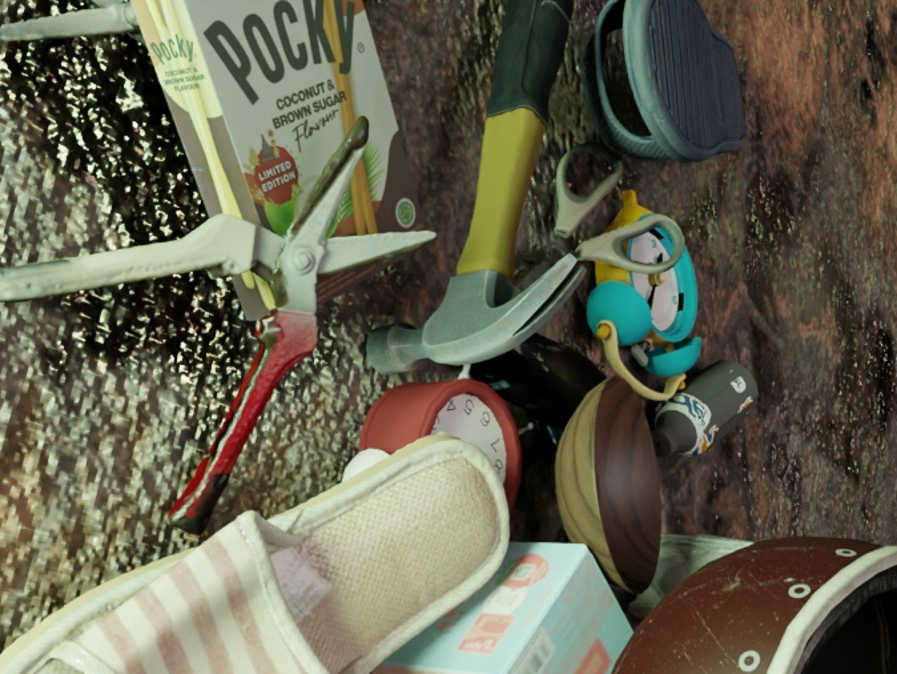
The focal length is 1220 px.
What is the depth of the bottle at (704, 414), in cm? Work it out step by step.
Edge pixels: (657, 452), (753, 376)
True size ≈ 8.4 cm
Size in the image = √((753 - 657)² + (452 - 376)²) = 122 px
Depth = focal length · true size / size in the image = 1220 · 8.4 / 122 = 84.0 cm
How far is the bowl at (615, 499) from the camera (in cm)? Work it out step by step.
Edge pixels: (611, 375), (632, 597)
True size ≈ 12.3 cm
Size in the image = √((632 - 611)² + (597 - 375)²) = 223 px
Depth = focal length · true size / size in the image = 1220 · 12.3 / 223 = 67.3 cm
